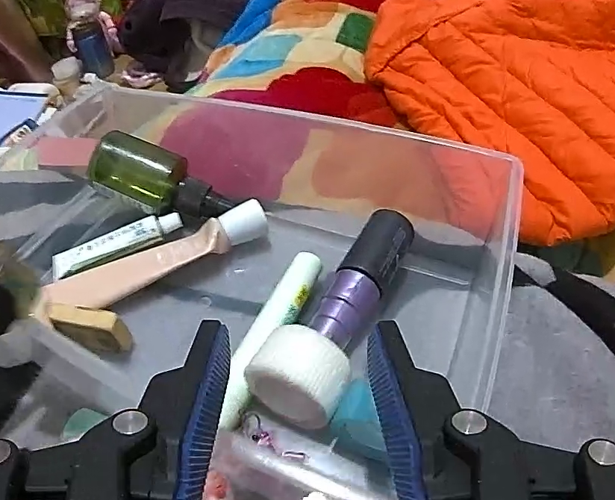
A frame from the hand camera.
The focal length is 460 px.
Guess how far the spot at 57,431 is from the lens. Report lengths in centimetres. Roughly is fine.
18 cm.
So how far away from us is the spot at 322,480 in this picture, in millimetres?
103 mm.
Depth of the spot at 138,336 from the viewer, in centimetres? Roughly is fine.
22 cm.
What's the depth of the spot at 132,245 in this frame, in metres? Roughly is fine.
0.25 m.
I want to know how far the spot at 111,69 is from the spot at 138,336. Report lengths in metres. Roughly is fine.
1.04 m.
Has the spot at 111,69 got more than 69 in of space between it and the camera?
No.
